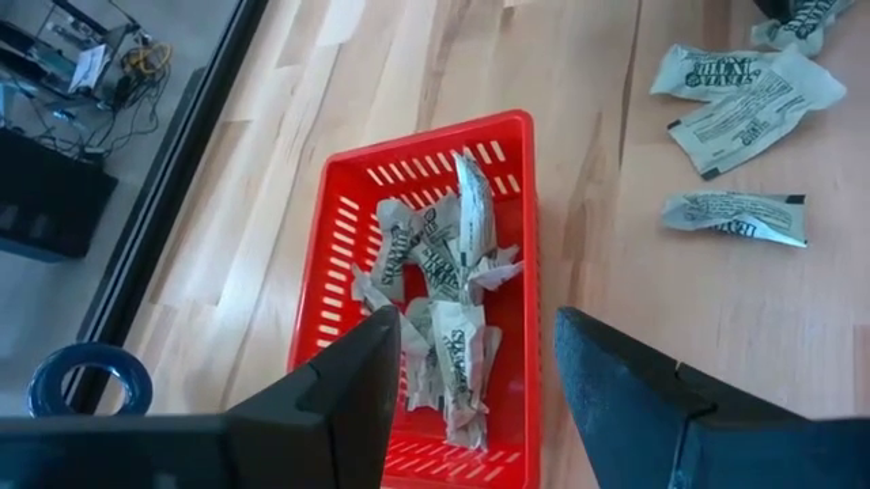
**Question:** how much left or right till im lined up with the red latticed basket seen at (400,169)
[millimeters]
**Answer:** Left 31 mm

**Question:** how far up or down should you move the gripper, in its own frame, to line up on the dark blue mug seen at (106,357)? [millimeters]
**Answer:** Down 108 mm

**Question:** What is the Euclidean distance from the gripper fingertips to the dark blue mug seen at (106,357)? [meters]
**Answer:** 0.290 m

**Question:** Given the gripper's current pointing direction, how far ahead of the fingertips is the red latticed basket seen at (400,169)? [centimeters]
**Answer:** 13.2 cm

